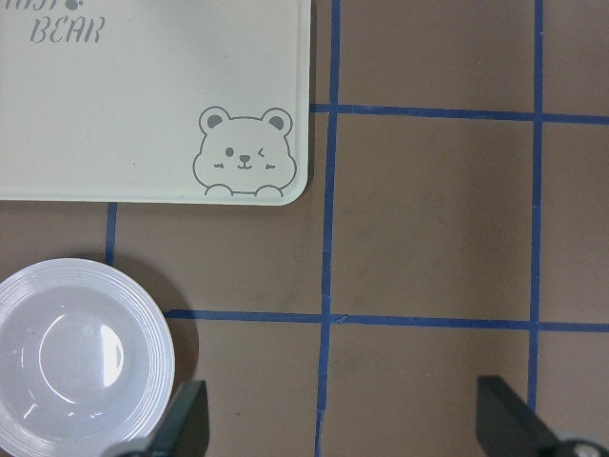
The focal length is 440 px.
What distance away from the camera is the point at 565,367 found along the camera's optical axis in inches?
19.96

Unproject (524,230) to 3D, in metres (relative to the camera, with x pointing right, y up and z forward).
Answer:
(0.251, -0.003, 0.509)

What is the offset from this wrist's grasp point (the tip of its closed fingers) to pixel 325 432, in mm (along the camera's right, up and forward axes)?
(10, -174, 341)

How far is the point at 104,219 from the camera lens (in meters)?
0.502

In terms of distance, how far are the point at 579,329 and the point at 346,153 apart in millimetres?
337

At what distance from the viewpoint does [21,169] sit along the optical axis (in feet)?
1.638

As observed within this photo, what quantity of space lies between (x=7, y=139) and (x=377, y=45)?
17.15 inches

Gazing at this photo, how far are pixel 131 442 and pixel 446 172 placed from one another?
454 mm

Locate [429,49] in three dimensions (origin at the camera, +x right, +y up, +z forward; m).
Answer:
(0.142, 0.206, 0.511)

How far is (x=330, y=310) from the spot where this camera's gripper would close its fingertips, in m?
0.347

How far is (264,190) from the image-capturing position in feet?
1.652

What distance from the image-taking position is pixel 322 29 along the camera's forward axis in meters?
0.509

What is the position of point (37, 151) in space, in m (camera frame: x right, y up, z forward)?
(-0.305, 0.087, 0.500)

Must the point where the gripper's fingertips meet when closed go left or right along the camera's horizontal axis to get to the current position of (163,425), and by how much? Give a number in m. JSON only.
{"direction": "left", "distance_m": 0.050}

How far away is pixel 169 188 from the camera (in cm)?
50.2

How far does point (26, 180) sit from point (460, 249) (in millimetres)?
500

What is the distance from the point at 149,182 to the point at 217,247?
106 mm

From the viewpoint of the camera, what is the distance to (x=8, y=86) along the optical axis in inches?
19.71

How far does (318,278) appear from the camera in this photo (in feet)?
1.657

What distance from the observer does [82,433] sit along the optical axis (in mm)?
475

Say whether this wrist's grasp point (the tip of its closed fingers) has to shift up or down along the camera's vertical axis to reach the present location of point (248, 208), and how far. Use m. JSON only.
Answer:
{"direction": "up", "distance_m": 0.081}

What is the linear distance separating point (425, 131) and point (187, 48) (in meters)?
0.288
